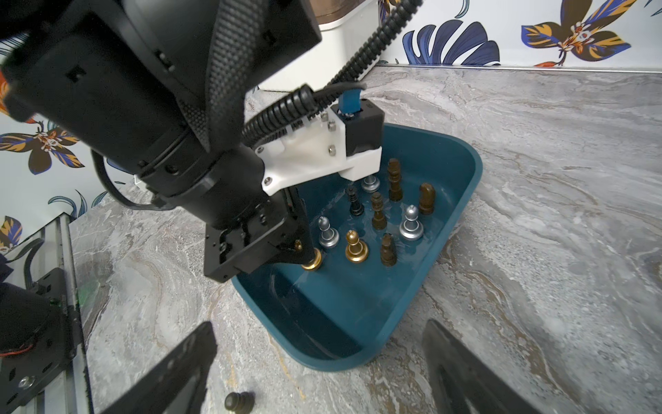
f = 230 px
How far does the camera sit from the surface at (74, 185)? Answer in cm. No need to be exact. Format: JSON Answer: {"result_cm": 52}
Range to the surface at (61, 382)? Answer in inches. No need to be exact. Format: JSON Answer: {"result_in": 10}
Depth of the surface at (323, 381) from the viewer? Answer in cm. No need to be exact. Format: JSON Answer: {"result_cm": 20}
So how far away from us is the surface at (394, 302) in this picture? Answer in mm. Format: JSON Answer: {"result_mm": 218}
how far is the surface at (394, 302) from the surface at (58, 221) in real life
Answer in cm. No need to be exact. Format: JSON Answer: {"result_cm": 70}
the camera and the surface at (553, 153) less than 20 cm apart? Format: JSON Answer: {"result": false}
